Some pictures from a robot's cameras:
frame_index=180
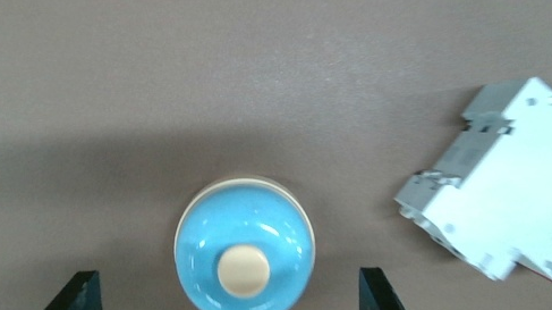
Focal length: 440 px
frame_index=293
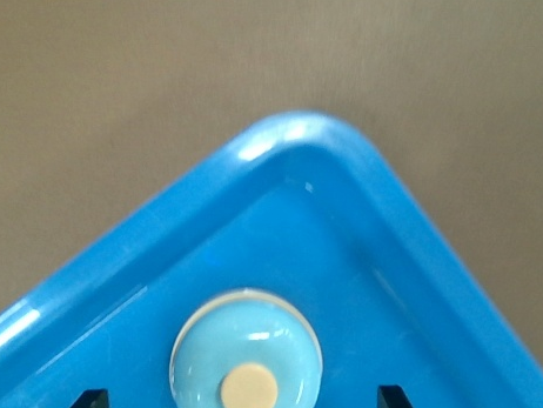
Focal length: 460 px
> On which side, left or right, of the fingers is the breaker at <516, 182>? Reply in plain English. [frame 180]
My answer: right.
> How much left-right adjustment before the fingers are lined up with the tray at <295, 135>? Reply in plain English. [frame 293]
Looks like 2 centimeters to the right.
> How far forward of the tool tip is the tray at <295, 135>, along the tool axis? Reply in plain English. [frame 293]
The tray at <295, 135>: 2 centimeters.
